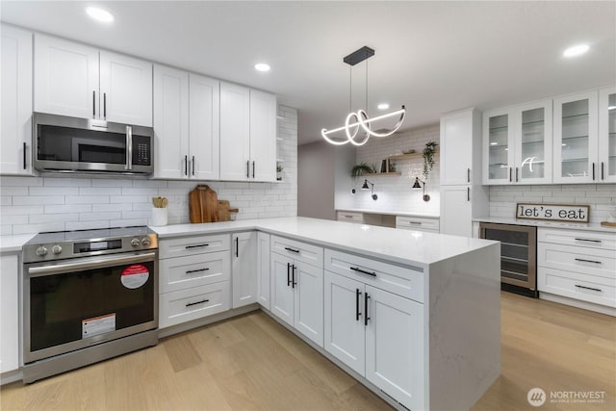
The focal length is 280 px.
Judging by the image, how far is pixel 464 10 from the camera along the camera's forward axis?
1.86 meters

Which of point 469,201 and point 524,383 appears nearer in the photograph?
point 524,383

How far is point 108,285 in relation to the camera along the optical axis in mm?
2115

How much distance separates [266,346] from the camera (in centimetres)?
231

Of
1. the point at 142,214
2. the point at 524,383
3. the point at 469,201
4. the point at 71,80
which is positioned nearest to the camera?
the point at 524,383

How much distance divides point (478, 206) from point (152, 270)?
419 centimetres

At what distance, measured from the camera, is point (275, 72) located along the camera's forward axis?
2.82 m

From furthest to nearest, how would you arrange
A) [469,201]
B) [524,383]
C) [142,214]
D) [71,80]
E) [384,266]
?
[469,201]
[142,214]
[71,80]
[524,383]
[384,266]

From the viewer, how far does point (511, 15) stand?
1910 millimetres

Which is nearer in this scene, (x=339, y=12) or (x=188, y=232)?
(x=339, y=12)

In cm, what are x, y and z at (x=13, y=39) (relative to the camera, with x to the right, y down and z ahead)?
(-216, -121, 204)

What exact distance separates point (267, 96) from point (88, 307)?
268 centimetres

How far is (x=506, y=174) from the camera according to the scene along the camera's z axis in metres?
3.87

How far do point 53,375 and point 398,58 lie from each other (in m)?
3.65

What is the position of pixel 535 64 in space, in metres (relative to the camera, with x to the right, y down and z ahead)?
(2.14, -1.33, 2.61)

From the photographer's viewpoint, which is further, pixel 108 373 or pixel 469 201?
pixel 469 201

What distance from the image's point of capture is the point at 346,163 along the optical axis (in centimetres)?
624

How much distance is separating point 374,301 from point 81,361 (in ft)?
7.06

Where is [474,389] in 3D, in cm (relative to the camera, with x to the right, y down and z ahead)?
(101, 111, 169)

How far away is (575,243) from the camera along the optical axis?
313 centimetres

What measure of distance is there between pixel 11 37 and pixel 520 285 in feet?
18.2

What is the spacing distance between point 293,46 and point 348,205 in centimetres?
432

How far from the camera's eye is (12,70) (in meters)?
2.04
